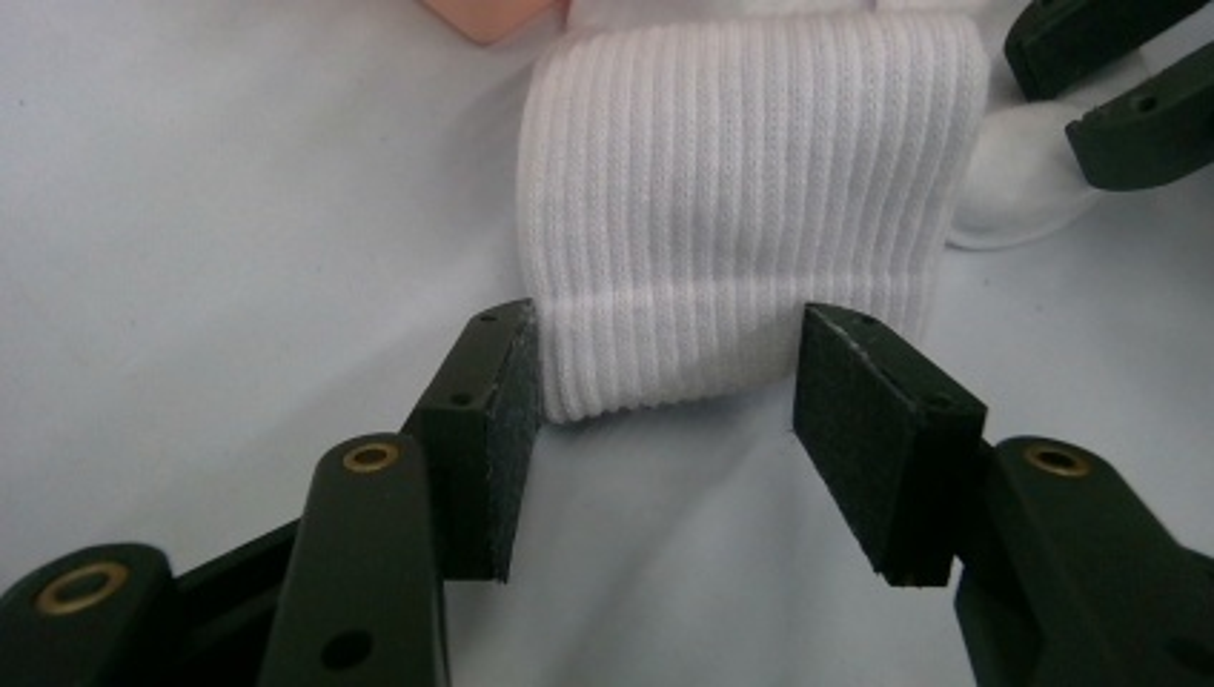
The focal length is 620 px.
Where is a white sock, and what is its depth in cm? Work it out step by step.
Location: (748, 147)
Endpoints: (522, 235), (956, 177)
Size in pixels = √((956 - 522)² + (235 - 177)²) = 438 px
Actual size ≈ 6.3 cm
Depth = focal length · actual size / size in pixels = 620 · 6.3 / 438 = 8.9 cm
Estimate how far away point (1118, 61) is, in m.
0.152
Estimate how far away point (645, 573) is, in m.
0.103
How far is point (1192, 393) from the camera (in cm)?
13.8
